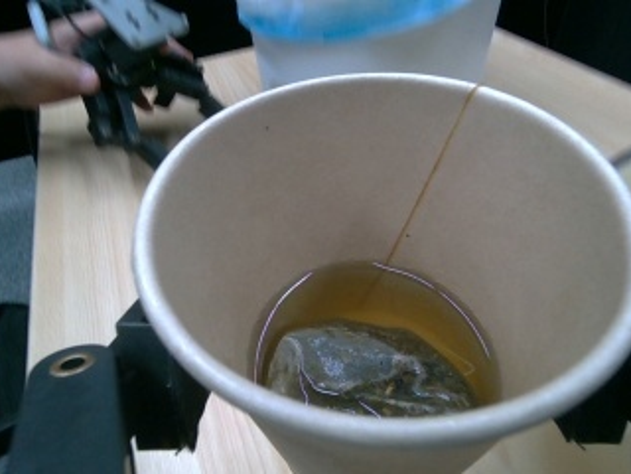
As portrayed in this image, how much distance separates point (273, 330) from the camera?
0.444 feet

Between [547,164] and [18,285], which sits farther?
[18,285]

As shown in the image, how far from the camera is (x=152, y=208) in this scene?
7.1cm

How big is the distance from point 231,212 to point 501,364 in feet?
0.25

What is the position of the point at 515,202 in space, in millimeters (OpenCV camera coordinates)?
(44, -8, 93)

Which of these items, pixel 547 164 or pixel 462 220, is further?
pixel 462 220

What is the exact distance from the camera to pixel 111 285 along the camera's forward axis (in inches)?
11.95

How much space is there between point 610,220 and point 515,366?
0.04m

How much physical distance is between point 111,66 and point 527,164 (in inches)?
14.22

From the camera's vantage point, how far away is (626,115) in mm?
416

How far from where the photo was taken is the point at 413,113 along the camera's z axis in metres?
0.10

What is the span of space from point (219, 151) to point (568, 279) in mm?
72

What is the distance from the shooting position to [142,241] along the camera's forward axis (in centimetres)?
6.7

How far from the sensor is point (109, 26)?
0.33 meters

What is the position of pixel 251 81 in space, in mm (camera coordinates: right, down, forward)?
(-78, -190, 527)

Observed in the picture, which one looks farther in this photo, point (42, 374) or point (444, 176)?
point (444, 176)

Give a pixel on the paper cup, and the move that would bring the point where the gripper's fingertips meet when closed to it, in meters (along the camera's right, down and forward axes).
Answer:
[393,267], offset (0.016, 0.004, 0.038)

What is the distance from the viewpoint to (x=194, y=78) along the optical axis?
0.41 m
